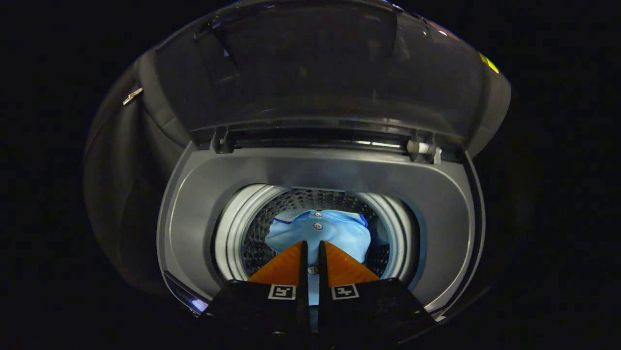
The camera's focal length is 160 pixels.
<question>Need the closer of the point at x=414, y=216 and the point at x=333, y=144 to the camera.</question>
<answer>the point at x=333, y=144</answer>
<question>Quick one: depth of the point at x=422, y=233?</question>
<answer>6.2 inches</answer>
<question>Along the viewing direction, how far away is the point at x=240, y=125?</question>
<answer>6.0 inches</answer>
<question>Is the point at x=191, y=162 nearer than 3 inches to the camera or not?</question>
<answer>no</answer>
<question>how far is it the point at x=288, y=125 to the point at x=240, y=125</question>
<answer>2.2 inches</answer>
